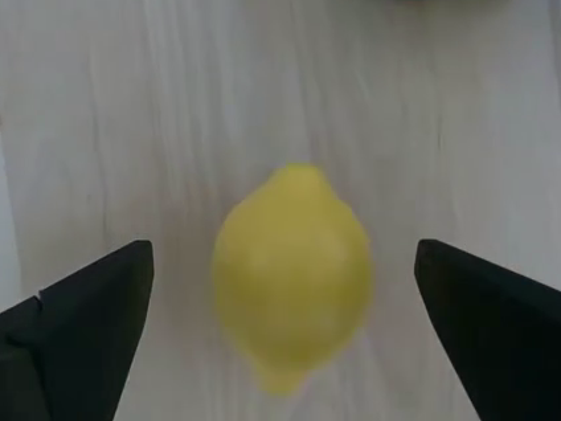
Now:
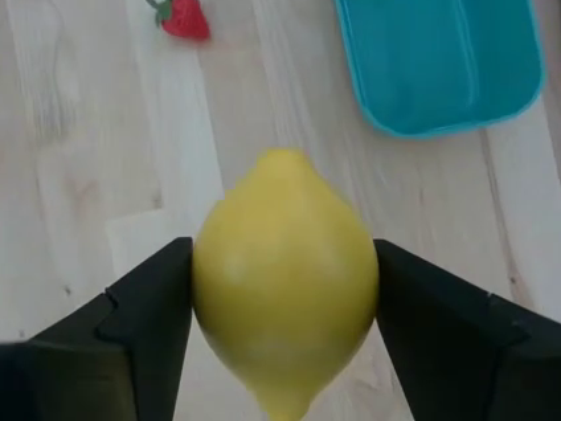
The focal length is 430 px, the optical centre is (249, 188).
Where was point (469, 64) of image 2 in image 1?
out of view
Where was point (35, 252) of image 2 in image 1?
out of view
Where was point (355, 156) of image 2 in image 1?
[307, 34]
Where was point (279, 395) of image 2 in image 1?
moved
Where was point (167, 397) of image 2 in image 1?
on the gripper
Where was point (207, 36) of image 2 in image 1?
out of view
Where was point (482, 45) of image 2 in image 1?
out of view
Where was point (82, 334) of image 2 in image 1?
on the gripper
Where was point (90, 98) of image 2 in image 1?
out of view
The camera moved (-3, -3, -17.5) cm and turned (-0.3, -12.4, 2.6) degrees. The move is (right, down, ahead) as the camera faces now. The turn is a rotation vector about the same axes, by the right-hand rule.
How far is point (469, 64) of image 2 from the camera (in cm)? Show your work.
Match in image 1: out of view, so can't triangulate
Depth by eye ≈ 29.7 cm
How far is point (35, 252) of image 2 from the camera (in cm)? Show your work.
Match in image 1: out of view, so can't triangulate
Depth by eye ≈ 32.8 cm
